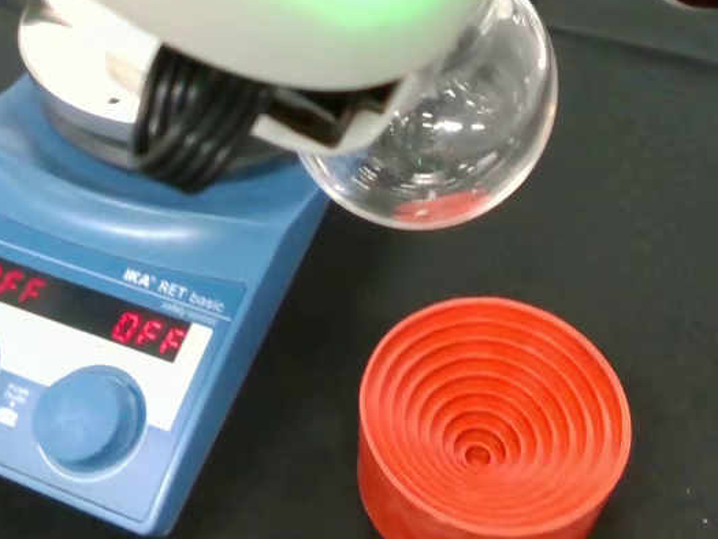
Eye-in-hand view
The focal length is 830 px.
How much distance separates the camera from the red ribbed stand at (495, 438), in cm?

33.5

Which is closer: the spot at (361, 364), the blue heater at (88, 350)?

blue heater at (88, 350)

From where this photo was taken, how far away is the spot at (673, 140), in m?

0.458

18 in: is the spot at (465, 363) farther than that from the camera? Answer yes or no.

No.

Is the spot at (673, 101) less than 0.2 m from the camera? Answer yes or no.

No.

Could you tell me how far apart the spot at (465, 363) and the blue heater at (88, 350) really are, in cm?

14.5

